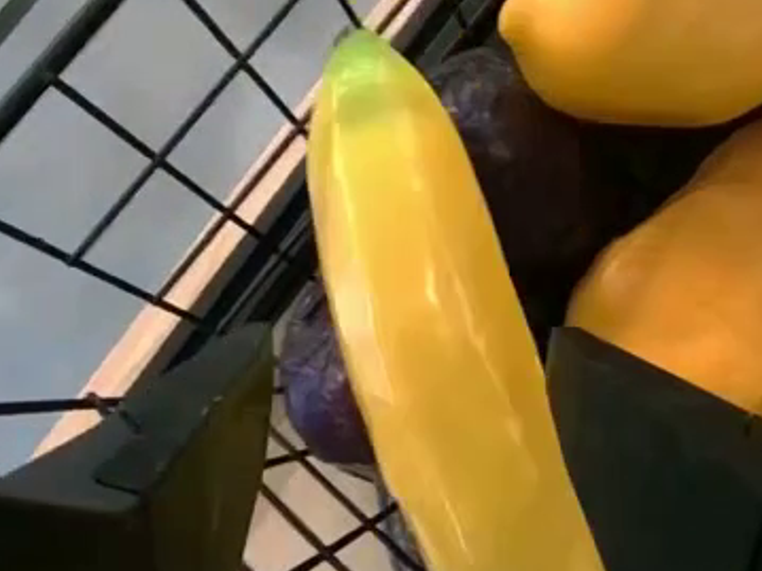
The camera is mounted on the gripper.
To line the gripper up with the banana at (434, 340), it needs to move 0.3 cm right.
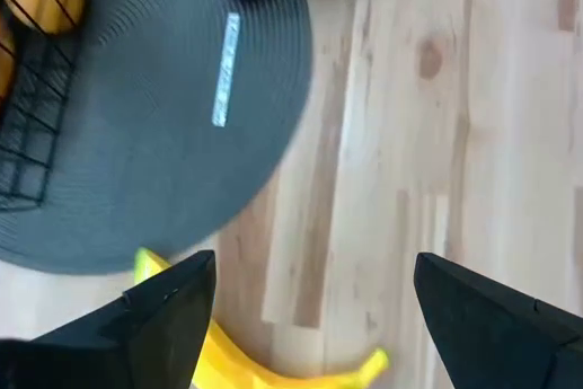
To line the gripper up with the yellow curved banana at (264, 378), it needs to move 2.8 cm left.
